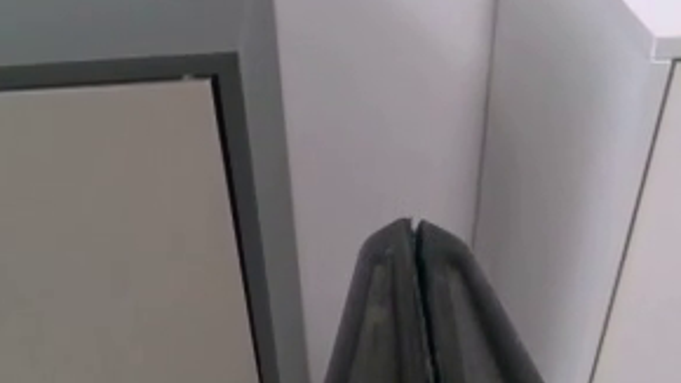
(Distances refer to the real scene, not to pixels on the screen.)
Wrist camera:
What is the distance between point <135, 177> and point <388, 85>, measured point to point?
245 millimeters.
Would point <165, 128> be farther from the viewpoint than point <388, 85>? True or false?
False.
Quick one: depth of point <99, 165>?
268 millimeters.
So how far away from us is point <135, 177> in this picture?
271 millimeters.
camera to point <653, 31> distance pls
252 millimeters.
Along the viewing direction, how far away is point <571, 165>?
332 millimeters.
